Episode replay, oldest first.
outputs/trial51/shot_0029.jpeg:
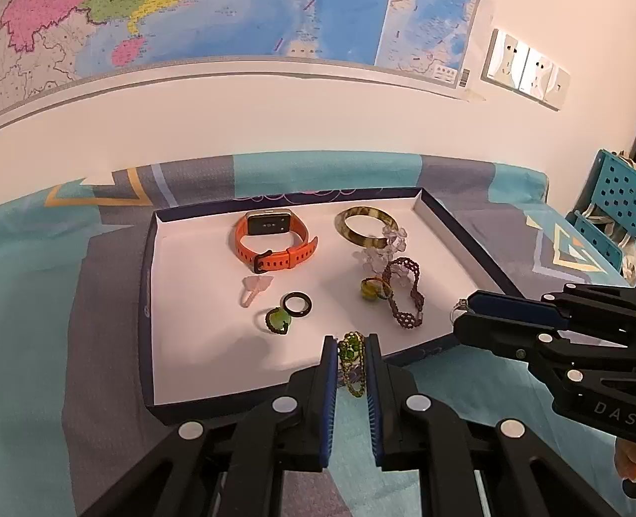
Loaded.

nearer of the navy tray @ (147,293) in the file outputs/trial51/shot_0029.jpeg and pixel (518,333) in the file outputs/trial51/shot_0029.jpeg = pixel (518,333) in the file outputs/trial51/shot_0029.jpeg
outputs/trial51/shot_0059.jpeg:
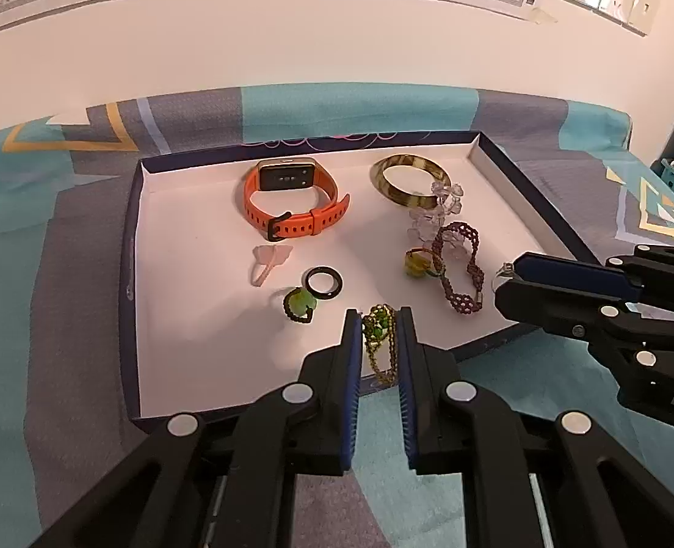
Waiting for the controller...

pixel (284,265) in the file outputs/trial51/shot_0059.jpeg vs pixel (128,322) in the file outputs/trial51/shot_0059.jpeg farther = pixel (284,265) in the file outputs/trial51/shot_0059.jpeg
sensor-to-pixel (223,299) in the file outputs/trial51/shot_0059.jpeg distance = 21 centimeters
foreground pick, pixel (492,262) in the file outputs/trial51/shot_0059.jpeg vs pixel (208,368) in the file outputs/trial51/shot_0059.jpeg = pixel (208,368) in the file outputs/trial51/shot_0059.jpeg
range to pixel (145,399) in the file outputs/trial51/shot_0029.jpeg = 13 centimeters
